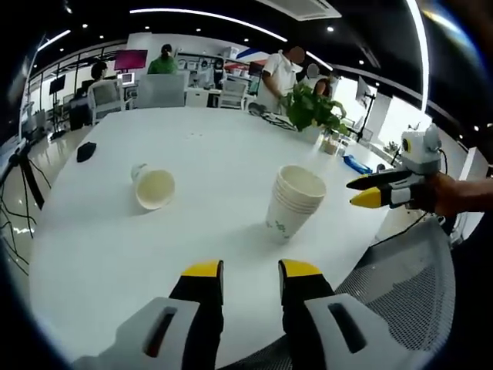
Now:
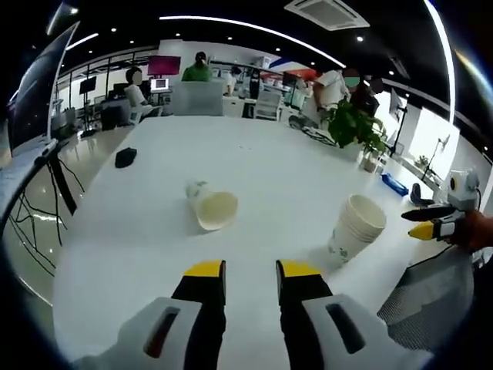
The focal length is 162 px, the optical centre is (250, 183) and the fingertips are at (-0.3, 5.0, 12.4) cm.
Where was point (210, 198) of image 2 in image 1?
[147, 177]
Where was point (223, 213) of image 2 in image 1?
[161, 192]
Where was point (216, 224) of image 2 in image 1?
[156, 203]
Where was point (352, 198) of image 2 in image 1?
[283, 169]
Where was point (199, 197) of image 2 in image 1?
[138, 178]
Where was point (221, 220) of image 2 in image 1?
[160, 198]
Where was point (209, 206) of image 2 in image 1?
[146, 185]
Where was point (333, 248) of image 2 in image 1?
[269, 222]
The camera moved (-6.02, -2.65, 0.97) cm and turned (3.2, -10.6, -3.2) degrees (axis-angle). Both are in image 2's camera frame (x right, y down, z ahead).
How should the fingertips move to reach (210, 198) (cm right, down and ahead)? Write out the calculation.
Match in image 1: (147, 177)
Lens distortion: too large to triangulate
Depth ≈ 23.6 cm
Right of the camera ≈ -6.0 cm
Down from the camera ≈ 2.2 cm
Offset = (right, down, depth) - fingertips = (-6.0, 2.2, 23.6) - (-0.3, 5.0, 12.4) = (-5.7, -2.8, 11.2) cm
If I closed now, would that point be between the fingertips? no
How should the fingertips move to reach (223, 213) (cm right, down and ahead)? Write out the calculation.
Match in image 1: (161, 192)
Lens distortion: too large to triangulate
Depth ≈ 26.4 cm
Right of the camera ≈ -4.5 cm
Down from the camera ≈ 5.1 cm
Offset = (right, down, depth) - fingertips = (-4.5, 5.1, 26.4) - (-0.3, 5.0, 12.4) = (-4.2, 0.1, 14.0) cm
If I closed now, would that point be between the fingertips? no
